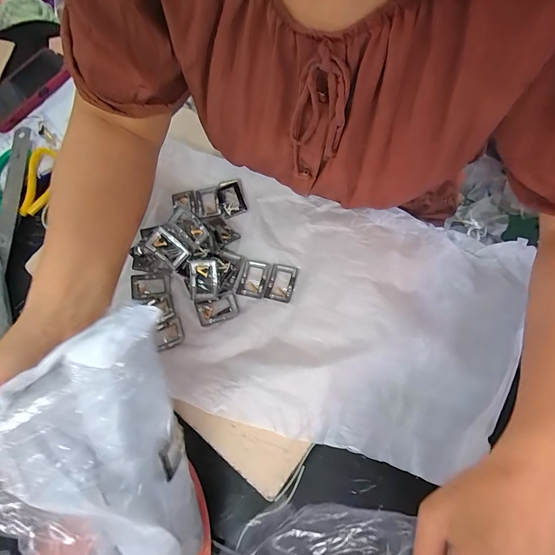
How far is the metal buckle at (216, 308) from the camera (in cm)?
35.5
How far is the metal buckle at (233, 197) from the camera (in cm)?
40.0
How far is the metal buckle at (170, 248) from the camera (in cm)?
35.6
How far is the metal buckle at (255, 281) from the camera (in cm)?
36.8
